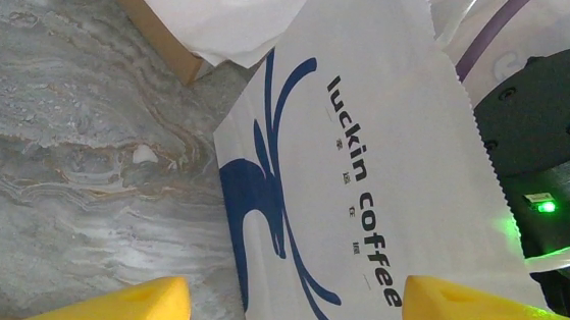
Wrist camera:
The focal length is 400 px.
left or right for the cardboard box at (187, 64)
Left.
How much does the wrist need to advance for the fingertips to be even with the white paper bag at (395, 197)? In cm, please.
7.6 centimeters.
Which way is the white paper bag at (395, 197) from the gripper, left or right?
Right.
Robot self-check: advance 16 centimeters in gripper direction; still short of the cardboard box?
Yes.
